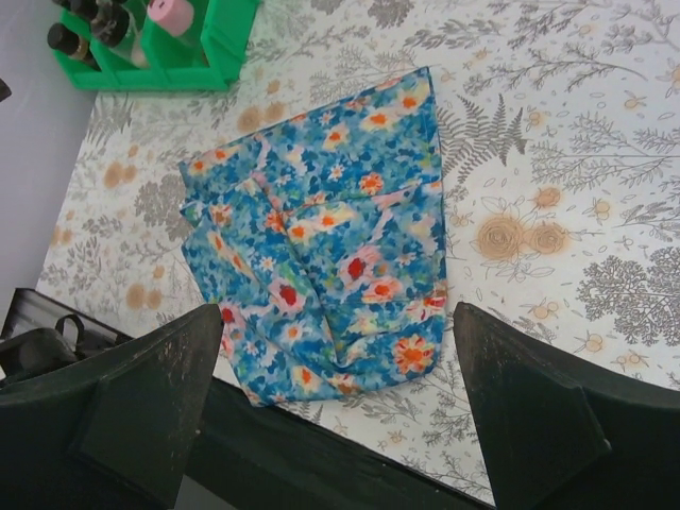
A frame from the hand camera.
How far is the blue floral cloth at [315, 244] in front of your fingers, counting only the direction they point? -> 23.6 cm
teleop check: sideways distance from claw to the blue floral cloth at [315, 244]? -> left: 2.8 cm
